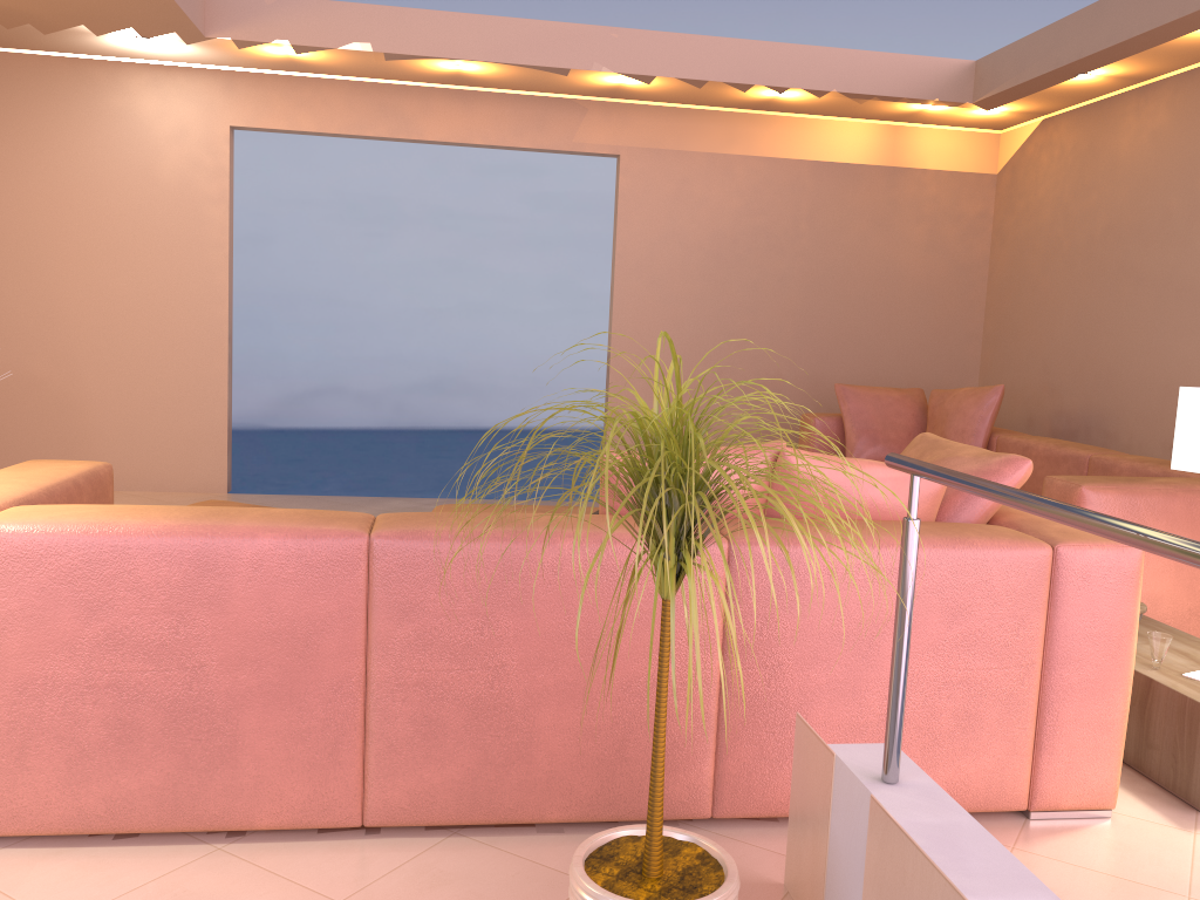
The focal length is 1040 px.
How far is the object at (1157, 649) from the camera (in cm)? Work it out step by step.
Opposite edges: (1152, 630), (1159, 668)
Physical size ≈ 10.2 cm
Size in pixels = sqrt((1159 - 1152)^2 + (668 - 630)^2) = 39 px
Distance from the camera = focal length * physical size / size in pixels = 1040 * 10.2 / 39 = 272.0 cm
